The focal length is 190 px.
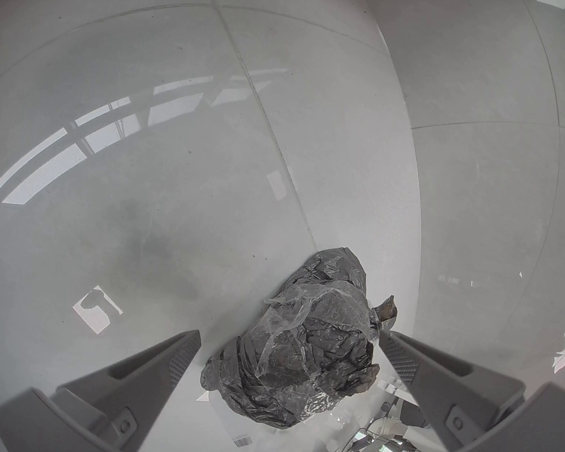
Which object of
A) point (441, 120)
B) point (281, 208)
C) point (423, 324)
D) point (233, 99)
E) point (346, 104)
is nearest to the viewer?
point (233, 99)

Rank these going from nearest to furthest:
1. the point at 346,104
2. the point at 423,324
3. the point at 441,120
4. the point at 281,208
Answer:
the point at 281,208, the point at 346,104, the point at 441,120, the point at 423,324

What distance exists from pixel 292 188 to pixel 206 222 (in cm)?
7.8

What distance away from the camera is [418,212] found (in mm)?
470

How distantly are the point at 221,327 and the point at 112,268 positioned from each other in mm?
85

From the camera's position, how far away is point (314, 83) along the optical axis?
0.557 feet

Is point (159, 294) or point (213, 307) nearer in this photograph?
point (159, 294)

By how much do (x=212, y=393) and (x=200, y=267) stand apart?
0.391ft

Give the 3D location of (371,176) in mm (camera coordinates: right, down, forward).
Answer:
(128, -73, 254)

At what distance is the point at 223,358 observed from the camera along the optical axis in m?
0.102

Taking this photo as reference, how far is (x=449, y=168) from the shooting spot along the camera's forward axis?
38.4cm

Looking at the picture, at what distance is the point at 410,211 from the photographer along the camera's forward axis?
40.6 cm

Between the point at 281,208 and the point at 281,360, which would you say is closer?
the point at 281,360

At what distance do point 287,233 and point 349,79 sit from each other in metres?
0.233

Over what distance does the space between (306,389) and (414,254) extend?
0.552 metres

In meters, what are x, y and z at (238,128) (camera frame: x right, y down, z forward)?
(-0.031, -0.069, 0.124)

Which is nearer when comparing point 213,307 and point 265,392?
point 265,392

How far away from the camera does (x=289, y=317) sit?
0.112 meters

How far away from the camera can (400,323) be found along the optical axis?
489 mm

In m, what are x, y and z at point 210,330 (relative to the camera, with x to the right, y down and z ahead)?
(-0.053, 0.075, 0.119)

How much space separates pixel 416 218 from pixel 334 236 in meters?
0.408

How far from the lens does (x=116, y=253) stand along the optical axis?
0.265 ft

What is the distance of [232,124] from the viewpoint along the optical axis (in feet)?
0.396
